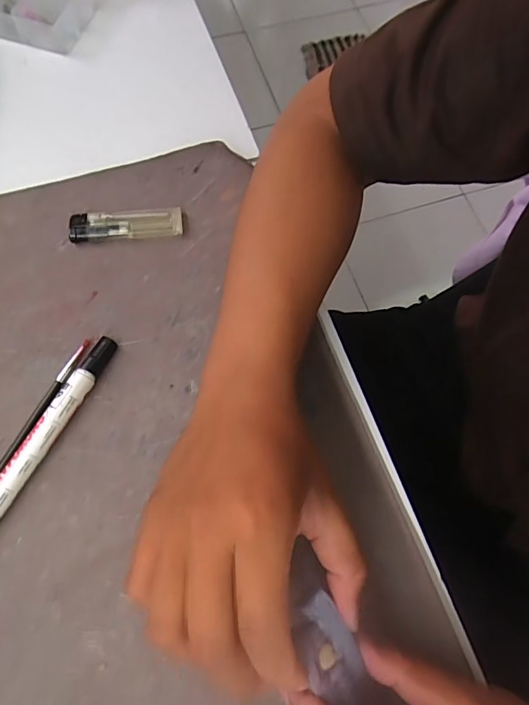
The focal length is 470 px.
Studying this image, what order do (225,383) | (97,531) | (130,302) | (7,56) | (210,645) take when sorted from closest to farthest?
(210,645) → (225,383) → (97,531) → (130,302) → (7,56)

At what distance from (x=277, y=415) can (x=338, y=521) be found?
5.8 cm

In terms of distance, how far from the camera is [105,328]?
0.319 metres

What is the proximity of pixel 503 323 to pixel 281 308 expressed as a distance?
206 mm

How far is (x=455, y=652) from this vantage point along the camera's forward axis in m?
0.254

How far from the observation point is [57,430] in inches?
11.22

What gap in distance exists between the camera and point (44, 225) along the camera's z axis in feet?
1.132

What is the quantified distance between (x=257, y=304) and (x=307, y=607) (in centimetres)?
15.6

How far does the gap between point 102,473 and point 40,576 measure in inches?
2.57

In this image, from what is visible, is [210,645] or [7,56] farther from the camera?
[7,56]

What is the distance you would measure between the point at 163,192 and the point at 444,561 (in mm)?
450

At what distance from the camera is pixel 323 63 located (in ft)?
4.769

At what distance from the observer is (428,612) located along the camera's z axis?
26.8cm

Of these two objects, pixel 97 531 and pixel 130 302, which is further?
pixel 130 302

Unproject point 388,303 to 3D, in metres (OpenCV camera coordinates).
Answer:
(0.244, -0.098, 0.923)

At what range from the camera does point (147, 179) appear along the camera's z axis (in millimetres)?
365

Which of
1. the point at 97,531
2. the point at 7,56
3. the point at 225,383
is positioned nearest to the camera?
the point at 225,383

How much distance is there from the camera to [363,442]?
1.088 feet

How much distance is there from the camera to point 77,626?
10.42 inches

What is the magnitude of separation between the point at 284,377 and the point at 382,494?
0.125 m

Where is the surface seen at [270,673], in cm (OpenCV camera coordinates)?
(0.2, 12.9, 19.1)

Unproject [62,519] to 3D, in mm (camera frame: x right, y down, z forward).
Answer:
(-122, 100, 281)
